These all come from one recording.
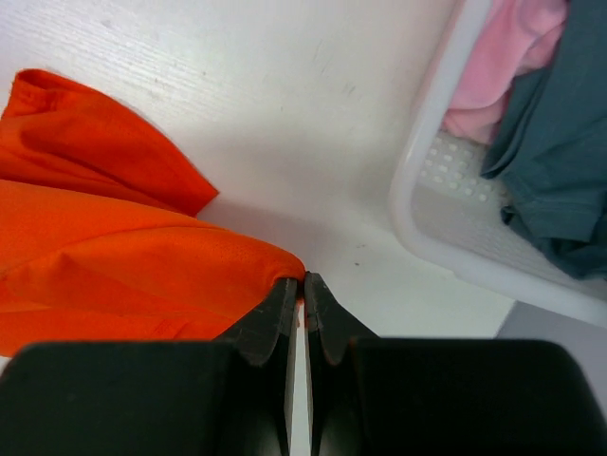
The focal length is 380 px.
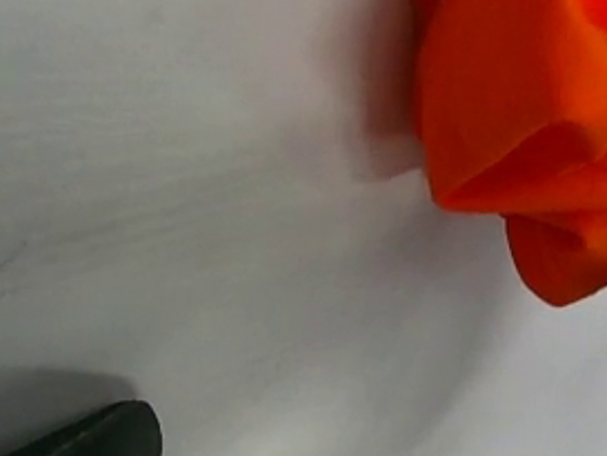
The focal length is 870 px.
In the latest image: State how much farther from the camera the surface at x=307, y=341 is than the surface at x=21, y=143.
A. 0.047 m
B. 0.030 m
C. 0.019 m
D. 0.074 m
D. 0.074 m
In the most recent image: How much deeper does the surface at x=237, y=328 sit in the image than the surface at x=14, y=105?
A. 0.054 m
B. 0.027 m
A. 0.054 m
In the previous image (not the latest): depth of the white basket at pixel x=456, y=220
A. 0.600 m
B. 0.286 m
B. 0.286 m
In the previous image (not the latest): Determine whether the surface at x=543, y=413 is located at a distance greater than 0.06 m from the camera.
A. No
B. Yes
A. No
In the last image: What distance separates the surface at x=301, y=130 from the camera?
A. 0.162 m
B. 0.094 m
A. 0.162 m
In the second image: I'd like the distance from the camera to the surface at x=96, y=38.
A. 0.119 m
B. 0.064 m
A. 0.119 m
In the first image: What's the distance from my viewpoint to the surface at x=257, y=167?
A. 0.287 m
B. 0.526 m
A. 0.287 m
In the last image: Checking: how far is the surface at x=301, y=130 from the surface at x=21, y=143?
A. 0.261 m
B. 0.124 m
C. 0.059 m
C. 0.059 m
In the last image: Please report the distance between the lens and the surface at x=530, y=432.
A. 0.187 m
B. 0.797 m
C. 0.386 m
C. 0.386 m
